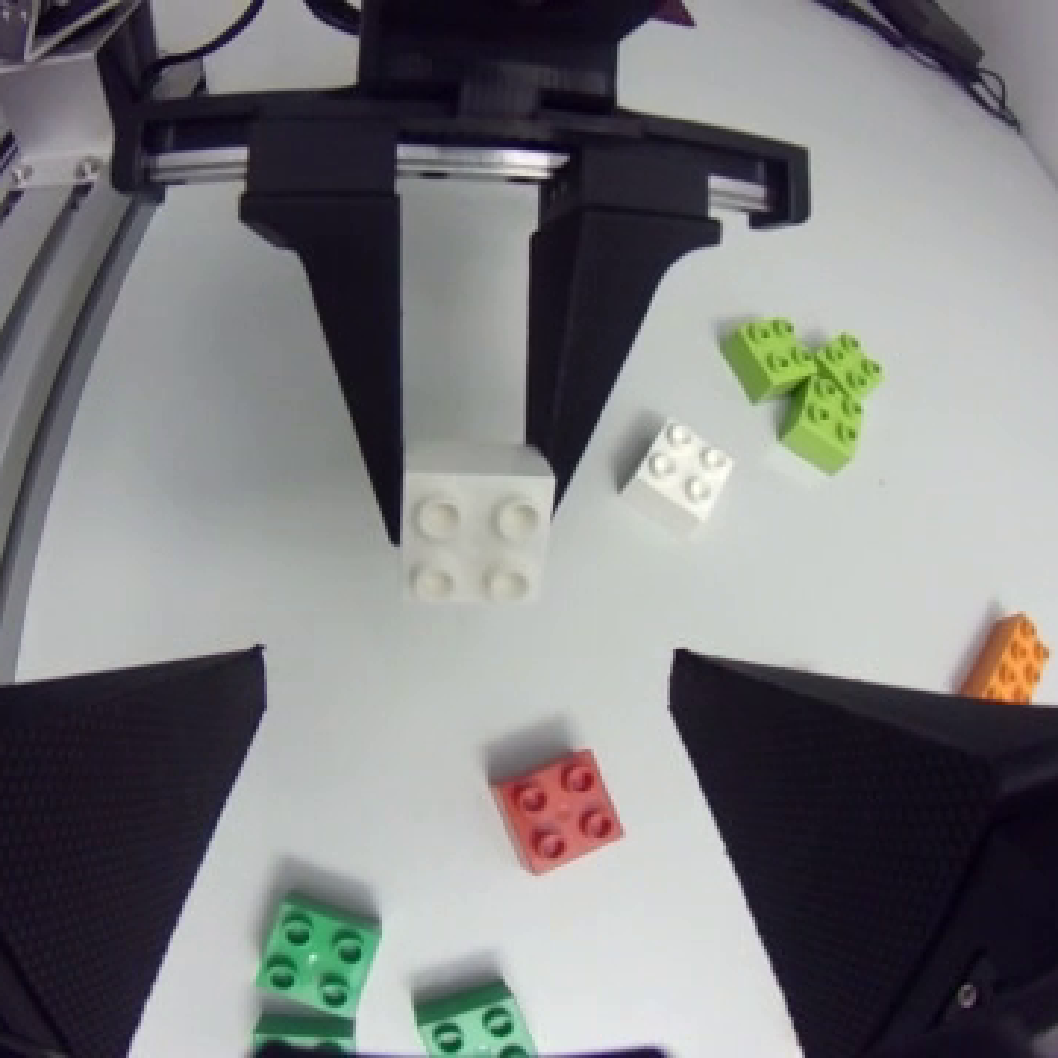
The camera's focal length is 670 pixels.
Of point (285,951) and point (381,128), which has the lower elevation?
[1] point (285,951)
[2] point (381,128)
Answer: 1
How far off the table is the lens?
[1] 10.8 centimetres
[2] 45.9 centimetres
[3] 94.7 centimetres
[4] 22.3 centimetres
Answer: 4
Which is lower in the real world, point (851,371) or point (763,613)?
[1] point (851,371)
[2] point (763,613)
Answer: 2
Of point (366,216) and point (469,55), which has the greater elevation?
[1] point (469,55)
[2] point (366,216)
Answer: 1
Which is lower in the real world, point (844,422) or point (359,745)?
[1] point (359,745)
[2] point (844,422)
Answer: 1
